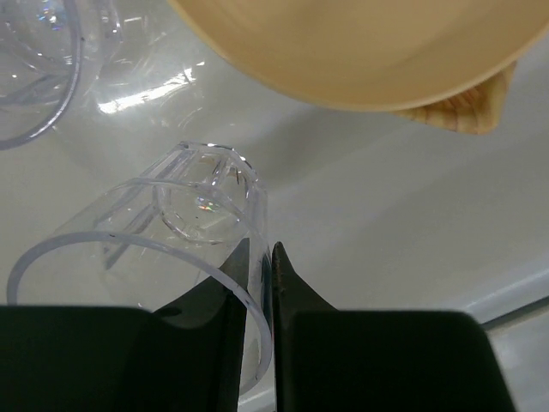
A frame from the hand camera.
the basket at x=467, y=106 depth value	157 millimetres
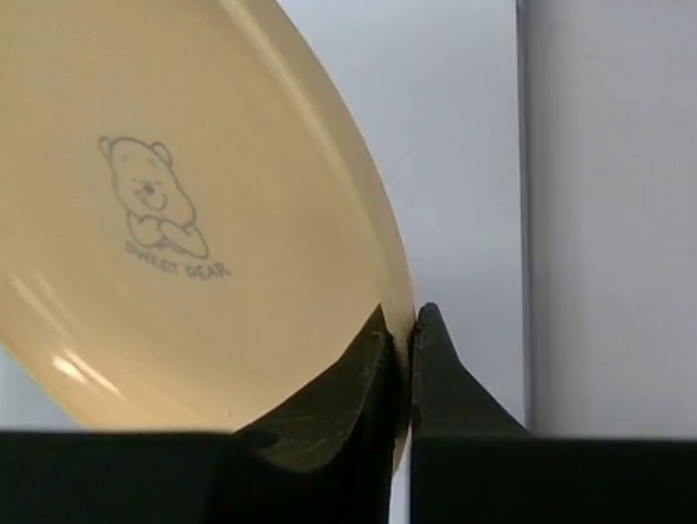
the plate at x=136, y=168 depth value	176 millimetres
